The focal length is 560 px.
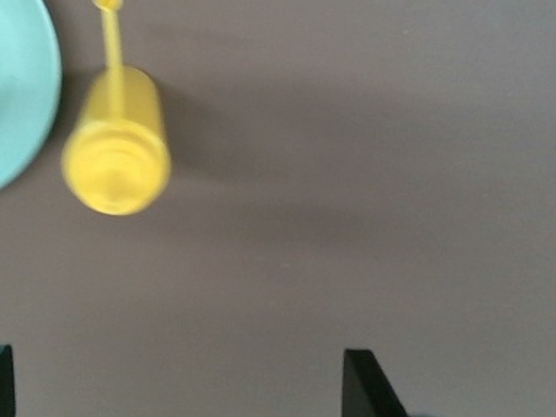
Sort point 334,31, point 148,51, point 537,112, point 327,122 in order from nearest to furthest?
1. point 148,51
2. point 334,31
3. point 327,122
4. point 537,112

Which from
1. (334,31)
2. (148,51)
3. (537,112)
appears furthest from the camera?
(537,112)

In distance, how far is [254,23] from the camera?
37.9 cm

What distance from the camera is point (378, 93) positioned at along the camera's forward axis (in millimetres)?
421

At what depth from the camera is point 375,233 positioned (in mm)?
472

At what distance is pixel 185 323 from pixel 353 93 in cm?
22.8

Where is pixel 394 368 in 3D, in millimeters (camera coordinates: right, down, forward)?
(104, 144, 538)

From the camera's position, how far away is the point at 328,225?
0.46m

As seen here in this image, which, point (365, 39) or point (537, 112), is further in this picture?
point (537, 112)

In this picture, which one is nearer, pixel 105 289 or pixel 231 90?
pixel 231 90

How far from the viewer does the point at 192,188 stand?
1.372 feet

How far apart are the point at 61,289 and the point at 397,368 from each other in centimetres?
30.7

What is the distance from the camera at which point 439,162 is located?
45.8cm

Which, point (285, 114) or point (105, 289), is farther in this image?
point (105, 289)

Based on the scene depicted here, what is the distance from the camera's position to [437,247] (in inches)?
19.40

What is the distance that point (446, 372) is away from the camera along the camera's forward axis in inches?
21.85

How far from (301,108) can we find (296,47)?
45 millimetres

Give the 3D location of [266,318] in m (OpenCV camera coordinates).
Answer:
(-0.011, 0.092, 0.483)

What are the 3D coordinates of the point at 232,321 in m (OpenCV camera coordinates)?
(-0.038, 0.093, 0.477)

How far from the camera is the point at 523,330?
55.5 cm

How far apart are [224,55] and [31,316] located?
252mm

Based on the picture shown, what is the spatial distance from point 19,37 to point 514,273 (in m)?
0.45

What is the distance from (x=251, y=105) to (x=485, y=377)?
1.173ft
